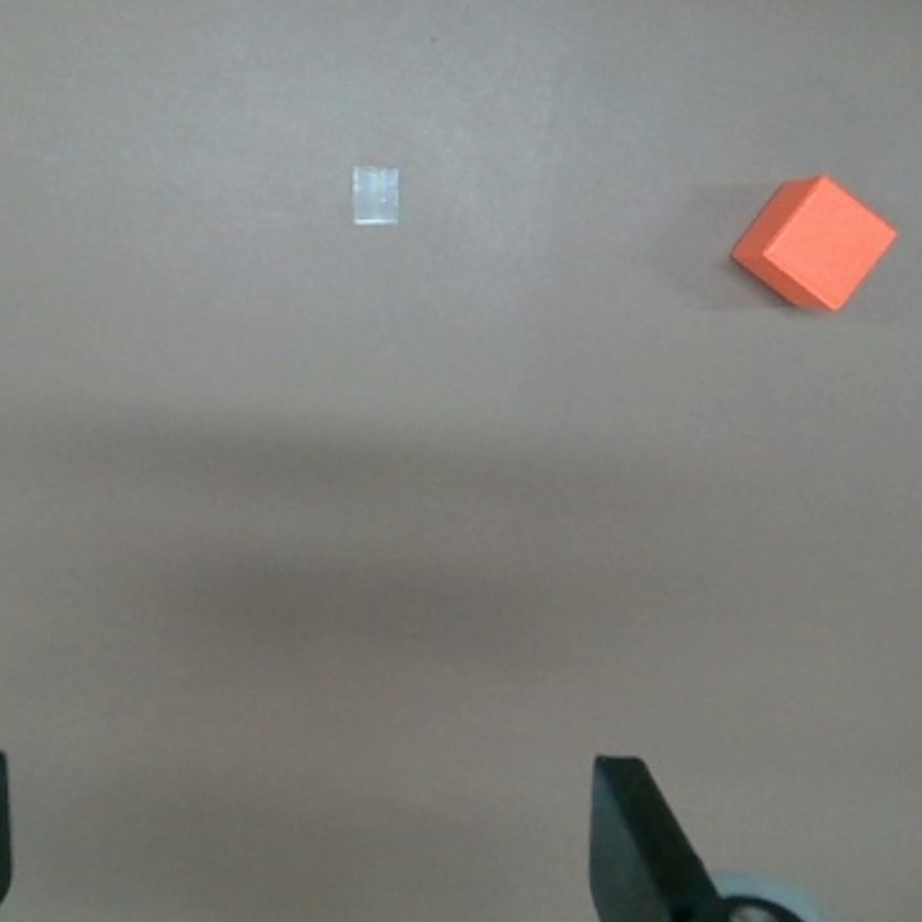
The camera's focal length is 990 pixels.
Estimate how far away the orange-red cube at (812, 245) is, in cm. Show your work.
Real size ≈ 5.9 cm
Endpoints: (777, 292), (851, 195)
Size in the image = sqrt((851 - 777)^2 + (292 - 195)^2) = 122 px
Distance from the camera = focal length * real size / size in the image = 990 * 5.9 / 122 = 47.9 cm
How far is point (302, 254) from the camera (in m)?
0.539
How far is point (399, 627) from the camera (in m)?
0.571
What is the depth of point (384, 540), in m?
0.563
